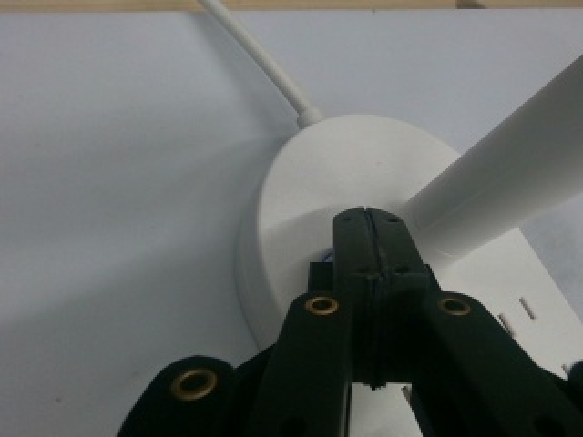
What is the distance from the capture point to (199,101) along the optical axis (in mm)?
156

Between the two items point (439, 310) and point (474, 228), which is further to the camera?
point (474, 228)

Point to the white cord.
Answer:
(255, 57)

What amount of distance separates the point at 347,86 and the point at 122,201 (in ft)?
0.378

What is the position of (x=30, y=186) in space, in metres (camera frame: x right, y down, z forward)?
(-0.076, -0.009, 0.123)

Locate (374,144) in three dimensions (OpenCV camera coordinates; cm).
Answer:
(2.8, -2.5, 13.3)

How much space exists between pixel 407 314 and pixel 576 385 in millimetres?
29

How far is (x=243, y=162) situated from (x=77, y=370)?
83mm

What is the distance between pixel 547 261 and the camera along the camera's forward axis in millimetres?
184

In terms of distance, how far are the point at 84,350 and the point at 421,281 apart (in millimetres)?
90

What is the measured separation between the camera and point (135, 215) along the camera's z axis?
0.130m

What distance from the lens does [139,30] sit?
162 mm

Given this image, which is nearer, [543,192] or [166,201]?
[543,192]

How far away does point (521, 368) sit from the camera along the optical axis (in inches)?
2.12

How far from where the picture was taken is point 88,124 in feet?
0.451

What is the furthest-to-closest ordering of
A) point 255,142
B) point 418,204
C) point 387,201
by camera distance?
point 255,142
point 387,201
point 418,204

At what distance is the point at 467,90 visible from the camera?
0.223 meters

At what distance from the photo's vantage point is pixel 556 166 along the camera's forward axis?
7.2 centimetres
